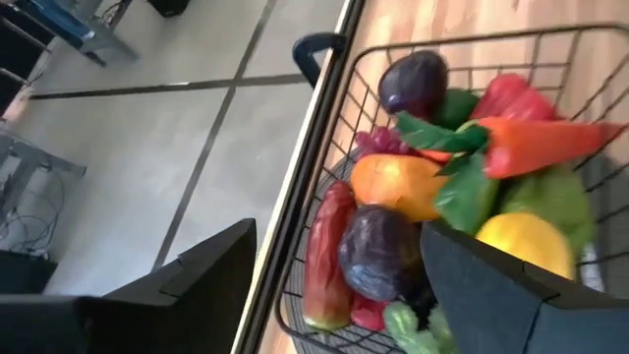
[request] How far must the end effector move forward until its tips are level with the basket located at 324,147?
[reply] 32.5 cm.
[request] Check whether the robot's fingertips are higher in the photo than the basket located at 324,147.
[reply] No.
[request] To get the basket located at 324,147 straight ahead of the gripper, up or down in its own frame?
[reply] Down.
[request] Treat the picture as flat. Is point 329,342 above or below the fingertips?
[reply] Below.
